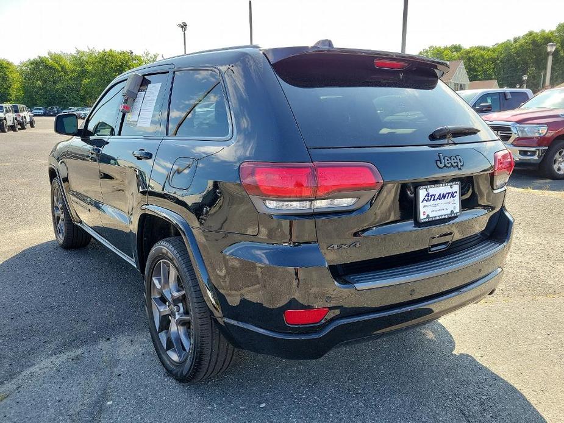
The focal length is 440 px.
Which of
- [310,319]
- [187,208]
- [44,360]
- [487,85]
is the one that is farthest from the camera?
[487,85]

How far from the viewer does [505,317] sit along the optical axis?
3.33 m

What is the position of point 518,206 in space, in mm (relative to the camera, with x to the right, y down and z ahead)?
(3489, -67, 6492)

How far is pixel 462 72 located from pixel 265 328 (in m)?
77.6

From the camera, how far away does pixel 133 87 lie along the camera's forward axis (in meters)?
3.30

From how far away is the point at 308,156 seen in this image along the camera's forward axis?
191 cm

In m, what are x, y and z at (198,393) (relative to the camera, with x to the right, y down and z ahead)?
(-0.47, 1.03, 2.49)

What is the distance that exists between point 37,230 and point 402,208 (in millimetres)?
5481

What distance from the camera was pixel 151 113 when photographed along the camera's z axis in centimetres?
303

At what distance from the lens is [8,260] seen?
4750 millimetres

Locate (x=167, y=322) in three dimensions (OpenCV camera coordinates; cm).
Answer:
(-72, 70, 276)

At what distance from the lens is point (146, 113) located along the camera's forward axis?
3109mm

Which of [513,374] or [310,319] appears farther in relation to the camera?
[513,374]

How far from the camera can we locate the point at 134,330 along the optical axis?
325 cm

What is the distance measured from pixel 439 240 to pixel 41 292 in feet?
11.2

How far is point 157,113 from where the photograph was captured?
2955 mm

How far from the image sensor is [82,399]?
2.45 meters

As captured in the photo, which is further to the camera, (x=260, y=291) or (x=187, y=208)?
(x=187, y=208)

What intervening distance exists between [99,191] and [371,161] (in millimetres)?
2565

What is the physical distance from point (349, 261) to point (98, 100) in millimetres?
3191

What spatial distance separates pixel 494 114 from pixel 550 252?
631 cm

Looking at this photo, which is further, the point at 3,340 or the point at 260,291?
the point at 3,340

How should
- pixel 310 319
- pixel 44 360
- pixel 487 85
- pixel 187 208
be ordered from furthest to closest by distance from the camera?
pixel 487 85
pixel 44 360
pixel 187 208
pixel 310 319
